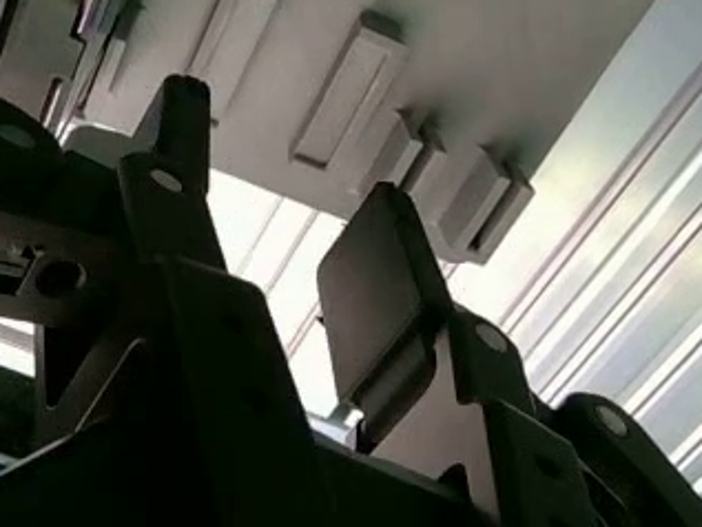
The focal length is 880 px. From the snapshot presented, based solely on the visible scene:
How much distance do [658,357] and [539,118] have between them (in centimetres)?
13.5

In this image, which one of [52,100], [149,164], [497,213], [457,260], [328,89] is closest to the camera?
[149,164]

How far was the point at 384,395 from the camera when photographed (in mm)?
129

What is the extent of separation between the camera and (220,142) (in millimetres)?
321

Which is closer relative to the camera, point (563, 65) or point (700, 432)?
point (563, 65)

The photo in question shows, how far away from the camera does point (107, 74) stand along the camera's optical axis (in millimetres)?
282

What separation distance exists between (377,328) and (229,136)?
0.651 ft

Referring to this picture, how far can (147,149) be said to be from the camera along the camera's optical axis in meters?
0.126

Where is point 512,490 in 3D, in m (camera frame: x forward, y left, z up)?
(0.093, -0.016, -0.023)

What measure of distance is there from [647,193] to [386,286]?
25.0 cm

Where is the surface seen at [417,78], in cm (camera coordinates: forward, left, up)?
(31.8, -2.3, 6.6)

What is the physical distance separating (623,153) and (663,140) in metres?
0.015

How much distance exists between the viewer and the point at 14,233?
95 millimetres

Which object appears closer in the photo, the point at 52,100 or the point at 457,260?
the point at 52,100

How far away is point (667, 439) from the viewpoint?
1.428 feet

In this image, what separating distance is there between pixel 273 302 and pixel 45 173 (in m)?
0.271

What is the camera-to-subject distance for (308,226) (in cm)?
35.4

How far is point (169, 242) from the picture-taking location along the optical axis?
0.102 m

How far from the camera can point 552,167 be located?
13.85 inches

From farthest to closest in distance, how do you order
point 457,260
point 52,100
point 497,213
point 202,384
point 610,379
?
1. point 610,379
2. point 457,260
3. point 497,213
4. point 52,100
5. point 202,384

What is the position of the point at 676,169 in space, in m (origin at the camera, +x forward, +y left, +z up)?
(0.359, -0.124, 0.037)

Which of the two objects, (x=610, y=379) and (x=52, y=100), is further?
(x=610, y=379)

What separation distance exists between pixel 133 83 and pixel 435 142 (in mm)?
109
